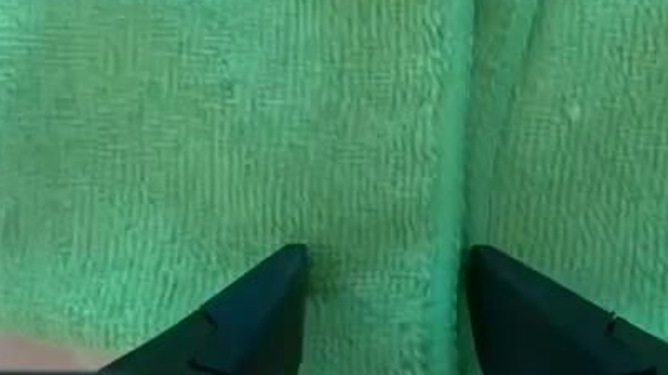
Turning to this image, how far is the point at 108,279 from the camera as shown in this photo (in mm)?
120

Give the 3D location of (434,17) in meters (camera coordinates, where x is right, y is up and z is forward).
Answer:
(0.021, 0.035, 0.109)

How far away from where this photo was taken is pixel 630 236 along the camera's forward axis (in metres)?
0.105

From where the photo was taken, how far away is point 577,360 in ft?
0.211

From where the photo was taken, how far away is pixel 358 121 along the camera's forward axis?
0.111m

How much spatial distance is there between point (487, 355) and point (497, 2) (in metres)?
0.070

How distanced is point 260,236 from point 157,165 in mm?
29

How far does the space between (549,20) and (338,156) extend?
5.2 centimetres

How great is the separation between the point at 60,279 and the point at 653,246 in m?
0.126

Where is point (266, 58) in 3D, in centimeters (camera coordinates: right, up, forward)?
(-1.4, 2.8, 11.6)

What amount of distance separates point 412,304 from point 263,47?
63 millimetres

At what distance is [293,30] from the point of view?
115 millimetres

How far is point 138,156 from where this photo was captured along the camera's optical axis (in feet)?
0.396

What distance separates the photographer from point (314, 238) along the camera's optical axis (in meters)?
0.112

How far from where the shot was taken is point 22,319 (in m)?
0.124

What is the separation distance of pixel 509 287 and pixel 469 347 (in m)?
0.034

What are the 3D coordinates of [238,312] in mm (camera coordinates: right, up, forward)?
(-13, -17, 73)

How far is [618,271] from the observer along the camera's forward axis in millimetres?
105
